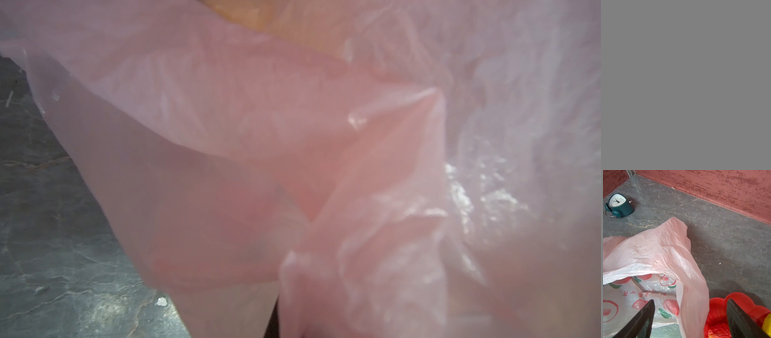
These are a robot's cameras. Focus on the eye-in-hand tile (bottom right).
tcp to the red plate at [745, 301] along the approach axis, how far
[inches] approx. 4.7in
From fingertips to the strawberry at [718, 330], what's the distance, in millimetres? approx. 220mm
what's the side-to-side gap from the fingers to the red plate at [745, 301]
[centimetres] 16.5cm right
